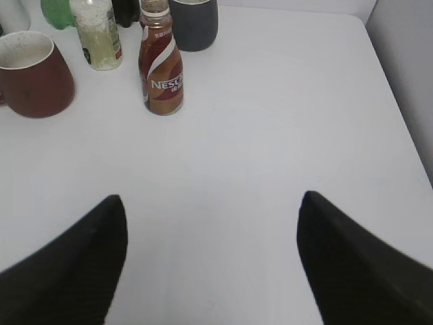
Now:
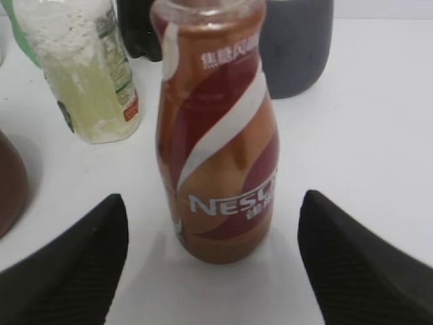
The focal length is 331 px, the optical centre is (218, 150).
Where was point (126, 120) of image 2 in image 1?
[116, 58]
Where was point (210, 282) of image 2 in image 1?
[158, 121]
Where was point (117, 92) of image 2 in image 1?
[113, 44]
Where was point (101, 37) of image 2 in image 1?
[108, 19]
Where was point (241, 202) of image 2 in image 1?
[169, 84]
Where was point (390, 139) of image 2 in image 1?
[240, 71]
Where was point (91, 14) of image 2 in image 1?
[106, 10]
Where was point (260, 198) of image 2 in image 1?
[176, 83]
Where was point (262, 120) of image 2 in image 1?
[174, 55]
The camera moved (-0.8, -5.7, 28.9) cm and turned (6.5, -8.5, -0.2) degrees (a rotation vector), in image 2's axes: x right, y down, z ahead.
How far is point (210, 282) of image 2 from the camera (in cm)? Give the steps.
Same point in image 1: (158, 121)
Lens distortion: small
Corrected for the turn = (158, 121) rotated by (-6.5, 8.5, 0.2) degrees = (208, 159)
Disparity in y = 159 - 282 = -123 px
Pixels from centre = 159 - 150 = 9 px
Depth = (focal length * move down - pixels from centre * move ahead) / disparity = (331 * (-5.7) - 9 * 28.9) / (-123) = (-1886.7 - 260.1) / (-123) = -2146.8 / (-123) = 17.5 cm
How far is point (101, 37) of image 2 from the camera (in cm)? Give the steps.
Same point in image 1: (108, 19)
Lens distortion: small
Corrected for the turn = (108, 19) rotated by (-6.5, 8.5, 0.2) degrees = (164, 64)
Disparity in x = 164 - 101 = 63 px
Pixels from centre = 164 - 218 = -54 px
Depth = (focal length * move right - pixels from centre * move ahead) / disparity = (331 * (-0.8) - (-54) * 28.9) / 63 = (-264.8 - (-1560.6)) / 63 = 1295.8 / 63 = 20.6 cm
